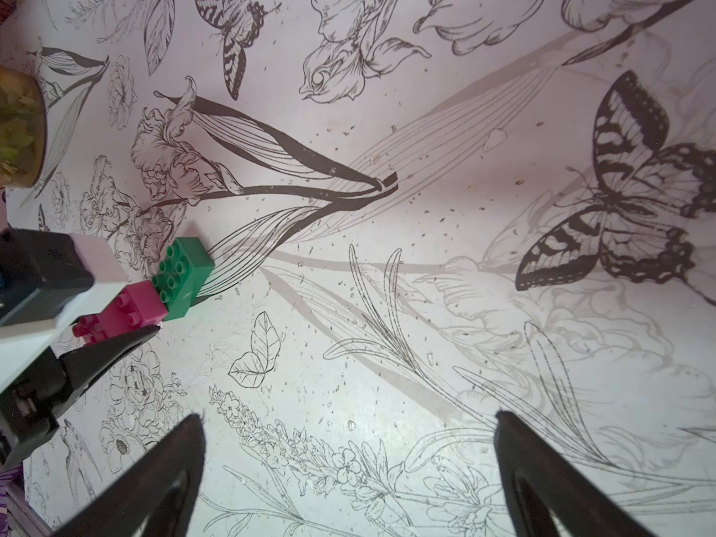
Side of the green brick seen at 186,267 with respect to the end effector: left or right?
left

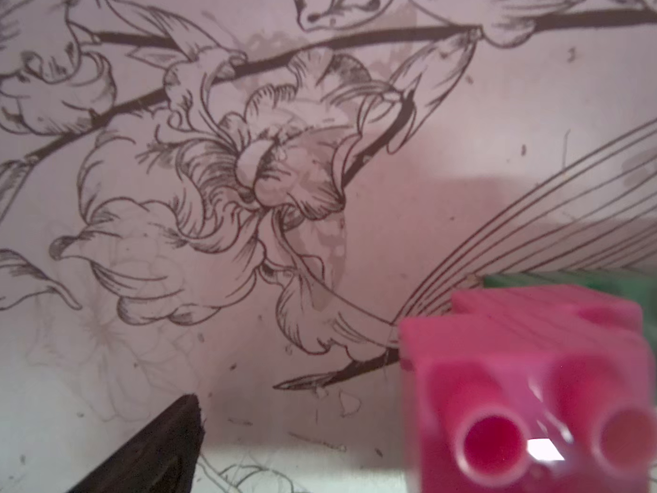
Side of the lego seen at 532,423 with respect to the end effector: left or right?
right

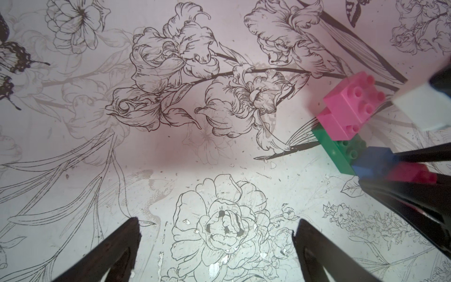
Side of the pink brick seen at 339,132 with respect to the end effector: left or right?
right

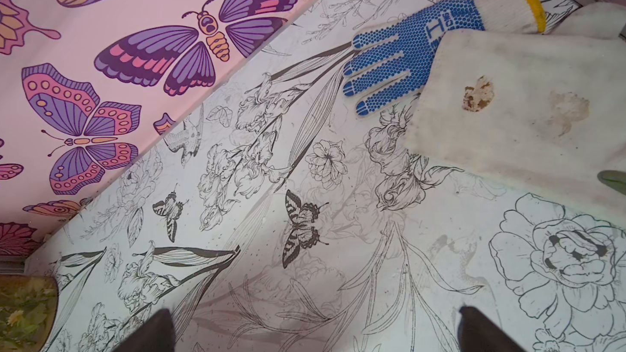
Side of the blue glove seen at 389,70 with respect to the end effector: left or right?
right

